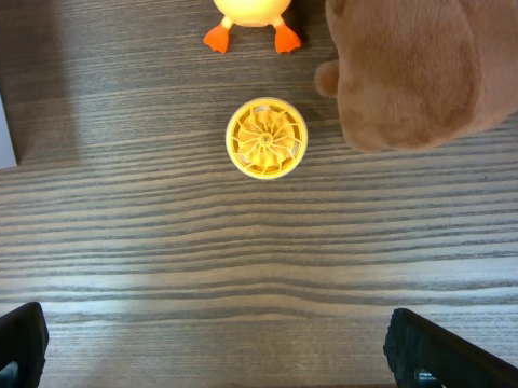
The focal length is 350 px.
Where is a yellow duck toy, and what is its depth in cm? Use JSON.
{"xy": [243, 16], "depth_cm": 20.1}
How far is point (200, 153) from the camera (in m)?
0.25
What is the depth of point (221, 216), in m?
0.26
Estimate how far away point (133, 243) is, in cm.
27.3
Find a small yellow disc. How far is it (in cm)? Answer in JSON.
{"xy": [267, 127], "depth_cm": 21.9}
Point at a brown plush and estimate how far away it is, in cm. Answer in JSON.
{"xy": [431, 75], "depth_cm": 15.5}
